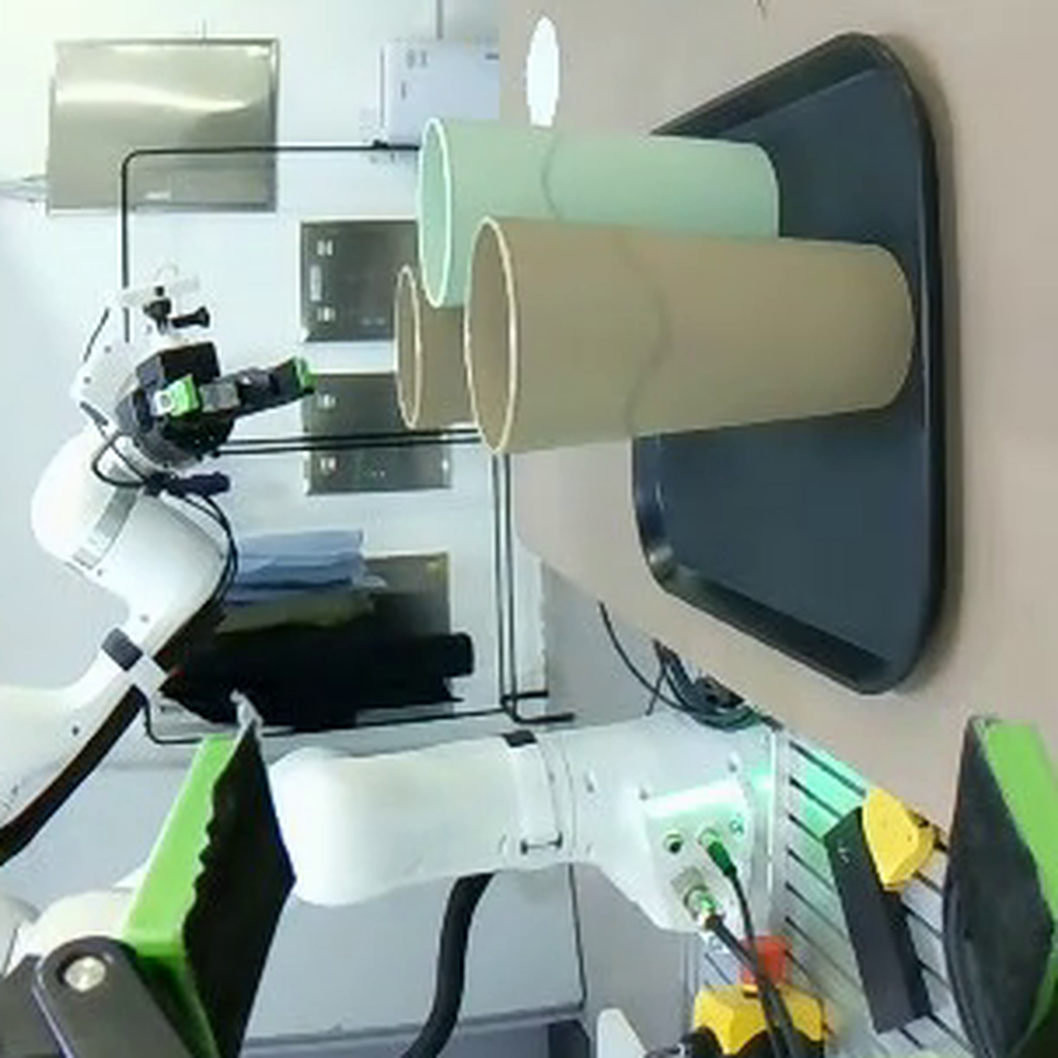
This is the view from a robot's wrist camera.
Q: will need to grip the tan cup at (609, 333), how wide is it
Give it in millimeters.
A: Approx. 69 mm
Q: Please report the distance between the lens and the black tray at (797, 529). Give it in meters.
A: Approx. 0.566 m
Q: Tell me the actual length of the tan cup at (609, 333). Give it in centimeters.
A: Approx. 17.2 cm
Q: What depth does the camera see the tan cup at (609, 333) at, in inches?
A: Approx. 16.7 in
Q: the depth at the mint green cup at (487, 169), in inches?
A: Approx. 20.9 in
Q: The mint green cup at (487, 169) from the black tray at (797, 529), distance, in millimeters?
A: Approx. 210 mm
